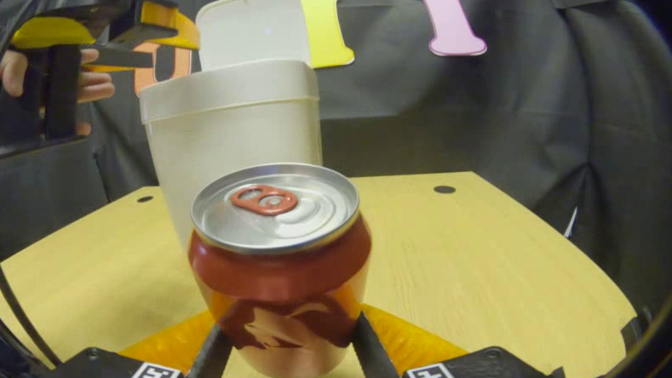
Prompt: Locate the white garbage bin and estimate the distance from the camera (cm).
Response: 237,128, 25cm

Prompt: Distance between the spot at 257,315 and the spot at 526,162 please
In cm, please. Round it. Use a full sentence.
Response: The estimated distance from the spot at 526,162 to the spot at 257,315 is 84cm.

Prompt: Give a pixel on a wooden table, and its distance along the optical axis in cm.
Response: 497,256, 34cm

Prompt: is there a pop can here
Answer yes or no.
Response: yes

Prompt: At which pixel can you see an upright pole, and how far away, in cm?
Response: I can't answer that: there isn't an upright pole in the photo.

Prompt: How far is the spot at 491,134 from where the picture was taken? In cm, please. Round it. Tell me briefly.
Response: The scene depth at the spot at 491,134 is 66cm.

